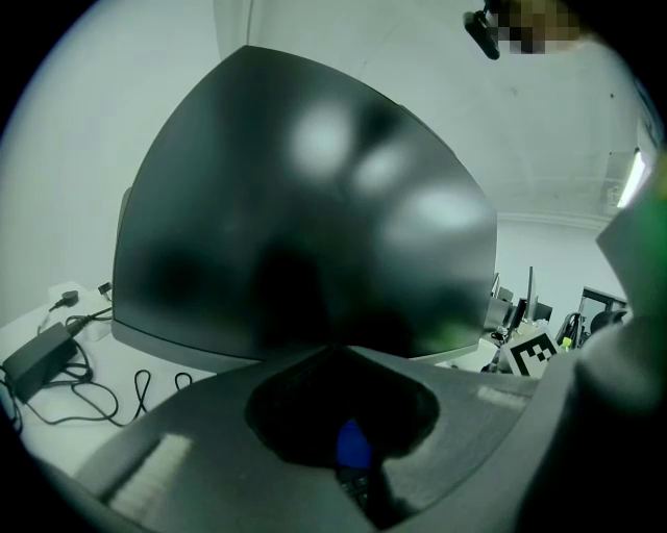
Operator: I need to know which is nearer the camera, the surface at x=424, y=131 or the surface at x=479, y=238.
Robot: surface at x=424, y=131
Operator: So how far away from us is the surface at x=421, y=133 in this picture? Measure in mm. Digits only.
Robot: 149
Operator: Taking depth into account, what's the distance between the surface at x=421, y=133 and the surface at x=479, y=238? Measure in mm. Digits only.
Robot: 202
